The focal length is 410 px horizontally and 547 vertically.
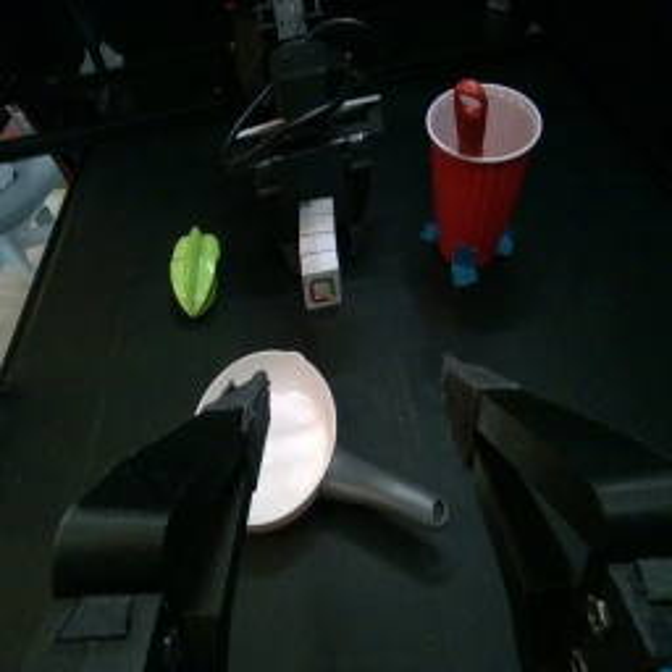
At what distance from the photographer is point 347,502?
11.79 inches

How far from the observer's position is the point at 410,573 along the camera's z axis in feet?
0.89

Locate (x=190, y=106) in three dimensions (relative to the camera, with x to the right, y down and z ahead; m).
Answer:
(-0.236, -0.273, 0.654)

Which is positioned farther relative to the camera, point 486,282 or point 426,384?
point 486,282

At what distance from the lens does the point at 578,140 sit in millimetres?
538

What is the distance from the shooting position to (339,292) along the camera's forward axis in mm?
403

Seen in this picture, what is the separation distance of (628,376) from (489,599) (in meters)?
0.20

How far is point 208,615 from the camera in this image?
0.10 metres

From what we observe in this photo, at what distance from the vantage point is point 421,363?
0.36 metres

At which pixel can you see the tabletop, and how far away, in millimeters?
[552, 318], 379 millimeters

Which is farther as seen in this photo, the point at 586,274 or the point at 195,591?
the point at 586,274

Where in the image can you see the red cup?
(484,150)

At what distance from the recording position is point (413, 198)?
1.622 ft

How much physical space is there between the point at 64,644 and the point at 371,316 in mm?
343

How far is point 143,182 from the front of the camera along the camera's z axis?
0.56 m

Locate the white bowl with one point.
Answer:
[284,444]

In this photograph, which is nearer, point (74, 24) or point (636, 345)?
point (636, 345)

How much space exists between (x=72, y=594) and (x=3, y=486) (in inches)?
13.53

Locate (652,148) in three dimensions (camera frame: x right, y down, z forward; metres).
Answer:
(0.382, -0.169, 0.496)

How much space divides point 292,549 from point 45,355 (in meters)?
0.30
